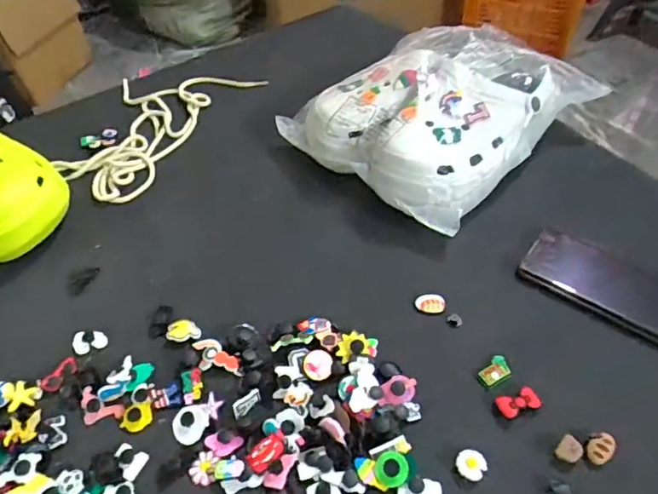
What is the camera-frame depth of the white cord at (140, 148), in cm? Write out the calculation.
Opposite edges: (52, 163), (267, 81)
Physical size parallel to the image plane ≈ 30.6 cm
Apparent size = √((267 − 52)² + (163 − 81)²) = 230 px
Focal length ≈ 520 px
Distance = focal length × physical size ÷ apparent size = 520 × 30.6 ÷ 230 = 69.2 cm
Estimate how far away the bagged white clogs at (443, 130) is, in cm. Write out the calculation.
Opposite edges: (276, 126), (609, 89)
Physical size parallel to the image plane ≈ 38.7 cm
Apparent size = √((609 − 276)² + (126 − 89)²) = 335 px
Distance = focal length × physical size ÷ apparent size = 520 × 38.7 ÷ 335 = 60.1 cm
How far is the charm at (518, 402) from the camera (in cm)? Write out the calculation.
Opposite edges: (498, 410), (537, 395)
Physical size parallel to the image plane ≈ 3.3 cm
Apparent size = √((537 − 498)² + (410 − 395)²) = 42 px
Distance = focal length × physical size ÷ apparent size = 520 × 3.3 ÷ 42 = 40.9 cm
